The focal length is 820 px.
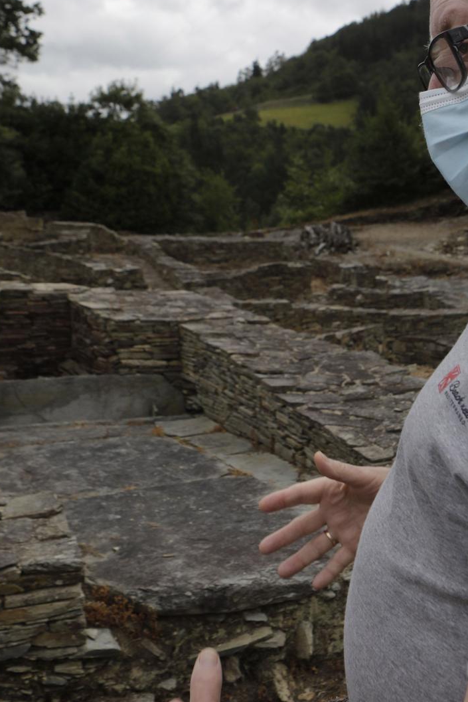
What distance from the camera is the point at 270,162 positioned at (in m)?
56.3

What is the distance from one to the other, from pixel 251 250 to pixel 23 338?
33.6 ft

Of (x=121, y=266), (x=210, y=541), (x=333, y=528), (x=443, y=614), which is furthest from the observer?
(x=121, y=266)

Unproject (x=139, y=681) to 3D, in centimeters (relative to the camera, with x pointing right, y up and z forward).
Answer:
(-37, -131, 358)

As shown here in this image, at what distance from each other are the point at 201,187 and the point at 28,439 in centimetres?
3366

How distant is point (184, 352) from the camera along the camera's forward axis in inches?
290

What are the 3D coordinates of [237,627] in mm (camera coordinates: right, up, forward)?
(25, -1149, 3692)

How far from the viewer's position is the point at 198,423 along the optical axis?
21.7ft

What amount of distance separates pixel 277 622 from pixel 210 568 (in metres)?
0.37

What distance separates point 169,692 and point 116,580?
51 cm

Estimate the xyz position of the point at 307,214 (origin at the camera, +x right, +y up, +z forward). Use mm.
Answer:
(2839, 5320, 31474)

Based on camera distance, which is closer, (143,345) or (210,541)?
(210,541)

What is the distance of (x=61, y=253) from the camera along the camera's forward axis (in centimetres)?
1731

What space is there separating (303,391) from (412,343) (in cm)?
415

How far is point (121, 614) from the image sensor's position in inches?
144

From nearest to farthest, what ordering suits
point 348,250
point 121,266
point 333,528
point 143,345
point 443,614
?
1. point 443,614
2. point 333,528
3. point 143,345
4. point 121,266
5. point 348,250

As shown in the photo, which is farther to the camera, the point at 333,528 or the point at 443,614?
the point at 333,528

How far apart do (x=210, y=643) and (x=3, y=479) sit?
1.96m

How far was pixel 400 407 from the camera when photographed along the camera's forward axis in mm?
5158

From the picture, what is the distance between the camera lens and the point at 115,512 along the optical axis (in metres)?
4.53

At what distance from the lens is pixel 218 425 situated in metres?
6.52

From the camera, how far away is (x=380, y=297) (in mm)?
11158

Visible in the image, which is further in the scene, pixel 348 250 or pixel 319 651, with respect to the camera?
pixel 348 250
